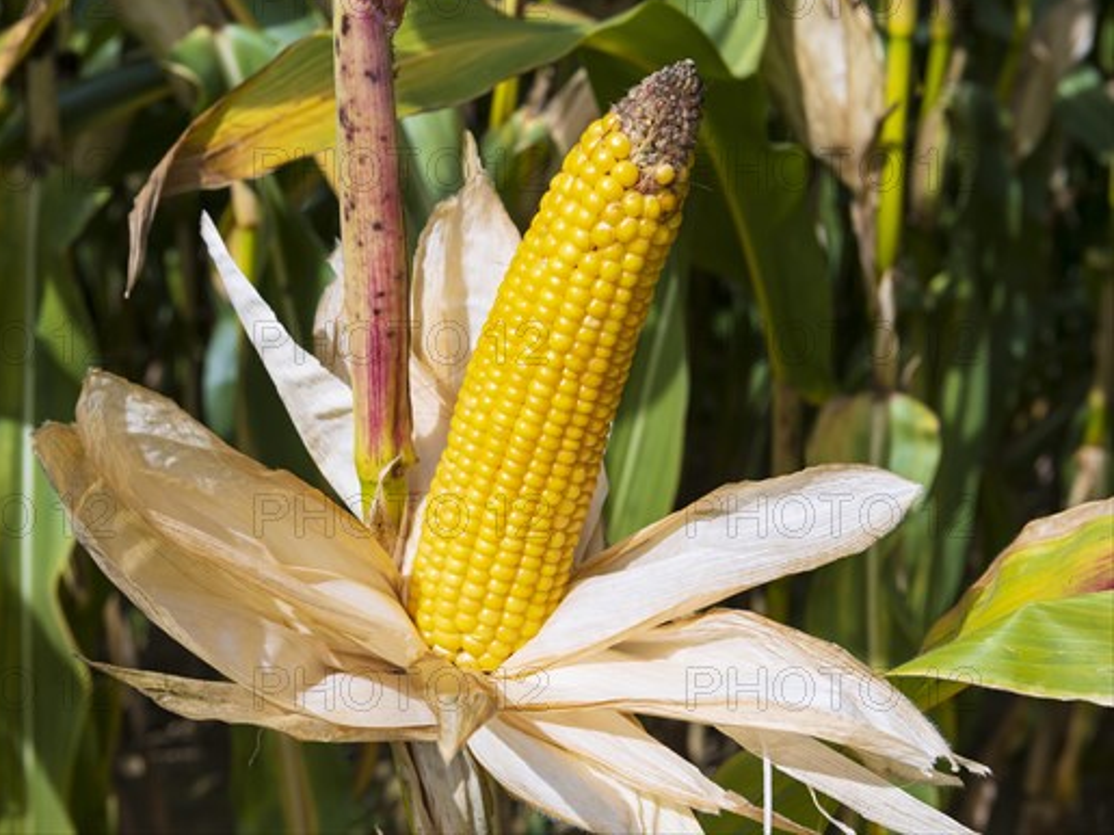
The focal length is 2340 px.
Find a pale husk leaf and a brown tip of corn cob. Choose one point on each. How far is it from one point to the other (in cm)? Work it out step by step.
Pale husk leaf: at (743, 684), depth: about 69.2 cm
Brown tip of corn cob: at (662, 122), depth: about 65.5 cm
Offset across the image: about 16.4 cm
Depth offset = 69.2 - 65.5 = 3.7 cm
Total distance = sqrt(offset across the image^2 + depth offset^2) = sqrt(16.4^2 + 3.7^2) = 16.8 cm
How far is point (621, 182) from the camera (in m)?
0.657
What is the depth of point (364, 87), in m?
0.631
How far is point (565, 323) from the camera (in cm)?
67.7
